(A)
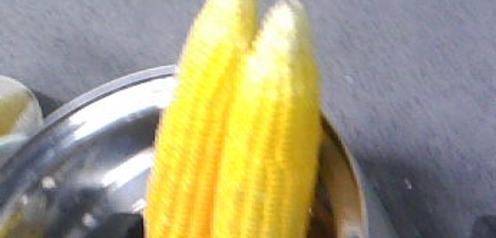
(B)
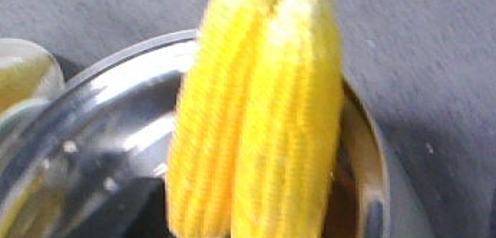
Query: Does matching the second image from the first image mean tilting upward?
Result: no
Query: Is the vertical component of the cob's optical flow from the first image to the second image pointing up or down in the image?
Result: up
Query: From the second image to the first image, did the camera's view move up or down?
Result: up
